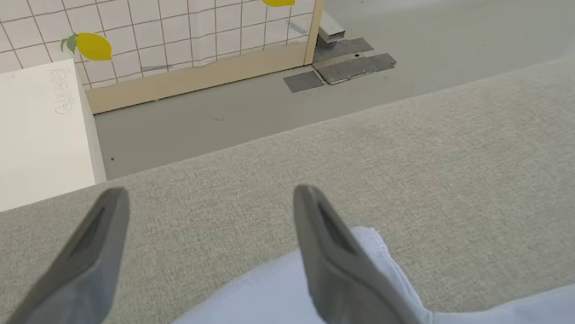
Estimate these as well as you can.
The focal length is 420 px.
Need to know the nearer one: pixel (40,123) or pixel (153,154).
pixel (40,123)
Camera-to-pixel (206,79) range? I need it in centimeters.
83.9
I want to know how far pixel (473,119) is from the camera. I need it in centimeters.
34.9
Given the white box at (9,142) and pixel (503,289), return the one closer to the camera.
pixel (503,289)
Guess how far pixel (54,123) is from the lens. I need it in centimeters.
56.9
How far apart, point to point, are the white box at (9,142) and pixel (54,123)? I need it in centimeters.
7.0
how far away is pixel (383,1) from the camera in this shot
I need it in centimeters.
115.7
